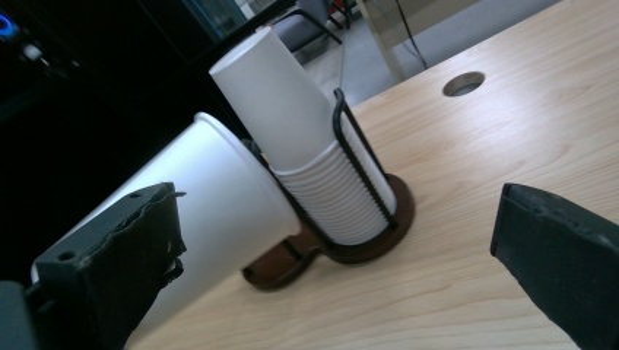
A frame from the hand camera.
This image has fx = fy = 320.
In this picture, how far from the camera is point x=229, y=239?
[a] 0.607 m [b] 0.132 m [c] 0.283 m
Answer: [b]
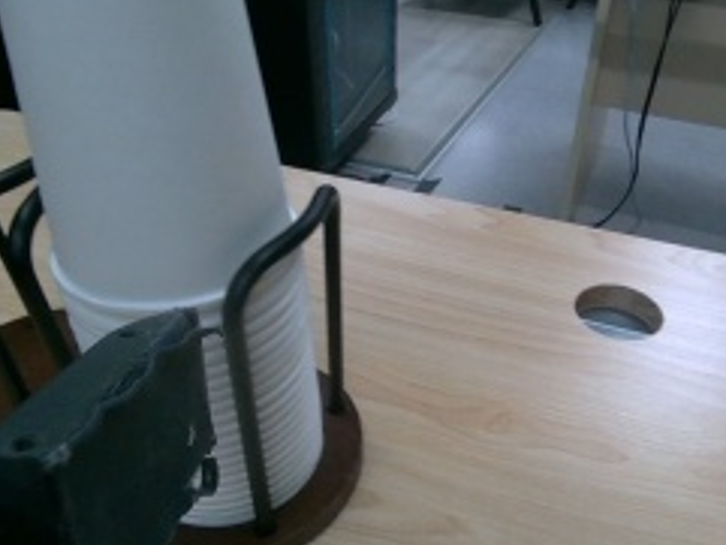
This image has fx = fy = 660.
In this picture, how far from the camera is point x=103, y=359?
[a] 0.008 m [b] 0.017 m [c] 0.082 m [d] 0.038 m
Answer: [c]
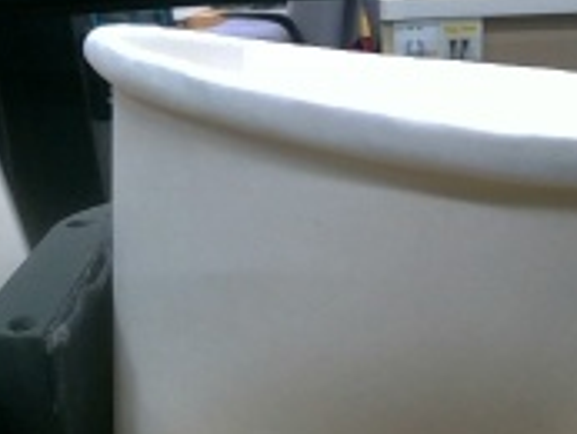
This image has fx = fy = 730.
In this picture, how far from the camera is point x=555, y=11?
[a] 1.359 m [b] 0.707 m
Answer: [a]
